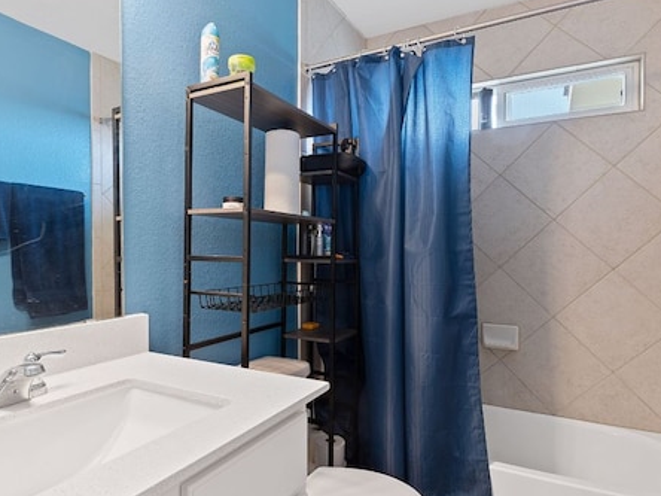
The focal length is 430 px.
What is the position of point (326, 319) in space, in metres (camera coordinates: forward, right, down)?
(1.94, -0.02, 0.33)

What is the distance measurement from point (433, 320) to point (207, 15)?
1352 millimetres

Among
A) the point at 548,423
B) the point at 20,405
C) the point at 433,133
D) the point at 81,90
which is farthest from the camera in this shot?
the point at 548,423

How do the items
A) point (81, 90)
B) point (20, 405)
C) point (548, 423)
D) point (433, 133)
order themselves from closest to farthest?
1. point (20, 405)
2. point (81, 90)
3. point (433, 133)
4. point (548, 423)

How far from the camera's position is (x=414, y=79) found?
1772 millimetres

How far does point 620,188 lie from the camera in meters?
2.09

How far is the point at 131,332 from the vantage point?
44.1 inches

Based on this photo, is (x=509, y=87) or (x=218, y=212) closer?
(x=218, y=212)

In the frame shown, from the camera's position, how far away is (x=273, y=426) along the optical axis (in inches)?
31.3

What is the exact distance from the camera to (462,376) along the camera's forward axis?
1.68 meters

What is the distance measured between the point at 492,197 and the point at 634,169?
1.98 feet

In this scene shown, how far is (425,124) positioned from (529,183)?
0.81 meters

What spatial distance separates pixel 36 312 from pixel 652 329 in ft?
7.83

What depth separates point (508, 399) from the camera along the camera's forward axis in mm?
2251

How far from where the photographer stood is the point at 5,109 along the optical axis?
0.86m

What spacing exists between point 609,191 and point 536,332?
75cm

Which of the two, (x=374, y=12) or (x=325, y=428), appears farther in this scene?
(x=374, y=12)

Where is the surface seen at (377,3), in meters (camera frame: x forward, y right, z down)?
(2.21, 0.23, -1.23)

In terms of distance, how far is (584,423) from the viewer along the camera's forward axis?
2.08m

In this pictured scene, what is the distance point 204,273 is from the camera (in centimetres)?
140

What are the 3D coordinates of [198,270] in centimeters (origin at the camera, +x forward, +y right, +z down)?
(138, -43, 7)

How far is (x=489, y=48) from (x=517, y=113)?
38cm

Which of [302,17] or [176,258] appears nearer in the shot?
[176,258]
